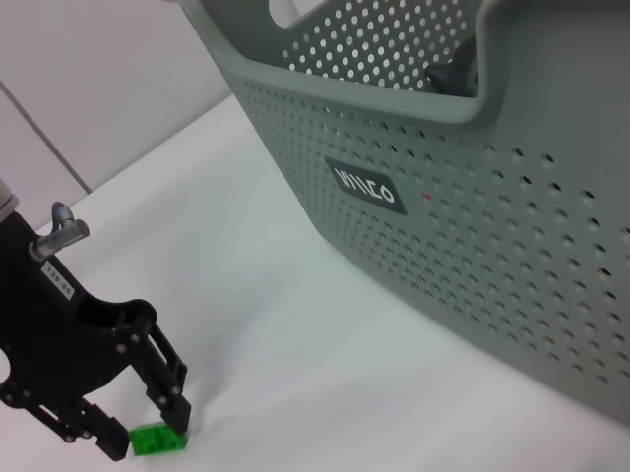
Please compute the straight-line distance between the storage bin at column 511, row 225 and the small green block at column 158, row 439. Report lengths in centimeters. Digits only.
24.5

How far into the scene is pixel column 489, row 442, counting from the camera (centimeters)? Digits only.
26.7

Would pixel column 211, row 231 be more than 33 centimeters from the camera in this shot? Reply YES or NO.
YES

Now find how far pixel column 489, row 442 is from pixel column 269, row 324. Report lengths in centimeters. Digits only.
17.0

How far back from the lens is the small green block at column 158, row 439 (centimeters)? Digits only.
34.5

